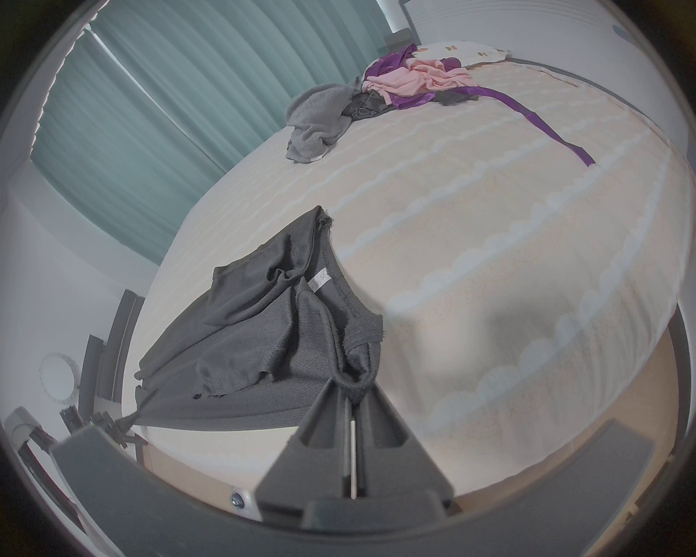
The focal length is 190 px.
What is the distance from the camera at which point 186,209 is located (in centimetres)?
140.8

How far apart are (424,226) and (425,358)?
10.6 cm

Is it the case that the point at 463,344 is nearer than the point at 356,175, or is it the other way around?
the point at 463,344

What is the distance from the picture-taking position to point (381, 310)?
13.6 centimetres

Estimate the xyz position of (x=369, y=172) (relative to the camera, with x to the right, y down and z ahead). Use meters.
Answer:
(0.029, -0.141, 0.228)

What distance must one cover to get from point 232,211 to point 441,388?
1.784 feet

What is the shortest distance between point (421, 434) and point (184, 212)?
7.393 feet

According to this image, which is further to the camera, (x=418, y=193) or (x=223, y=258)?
(x=223, y=258)

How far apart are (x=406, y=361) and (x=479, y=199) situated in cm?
14.8

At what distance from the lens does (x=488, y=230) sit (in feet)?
0.404

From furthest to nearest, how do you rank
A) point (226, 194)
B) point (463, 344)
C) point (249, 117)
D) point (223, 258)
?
point (249, 117)
point (226, 194)
point (223, 258)
point (463, 344)

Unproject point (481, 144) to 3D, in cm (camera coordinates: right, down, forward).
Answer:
(16.1, -16.2, 16.6)

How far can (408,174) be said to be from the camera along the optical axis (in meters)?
0.193

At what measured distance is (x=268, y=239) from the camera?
0.253m

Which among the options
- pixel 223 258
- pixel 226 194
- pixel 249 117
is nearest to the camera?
pixel 223 258

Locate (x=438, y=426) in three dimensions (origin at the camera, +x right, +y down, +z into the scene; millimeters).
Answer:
(52, 84, 84)

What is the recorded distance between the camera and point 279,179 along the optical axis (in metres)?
0.367

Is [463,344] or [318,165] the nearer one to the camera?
[463,344]

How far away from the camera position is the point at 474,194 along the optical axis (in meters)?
0.142

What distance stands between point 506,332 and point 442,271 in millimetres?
60

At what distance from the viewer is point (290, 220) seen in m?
0.255

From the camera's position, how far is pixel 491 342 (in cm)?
9.2

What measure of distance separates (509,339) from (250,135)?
1.753 meters
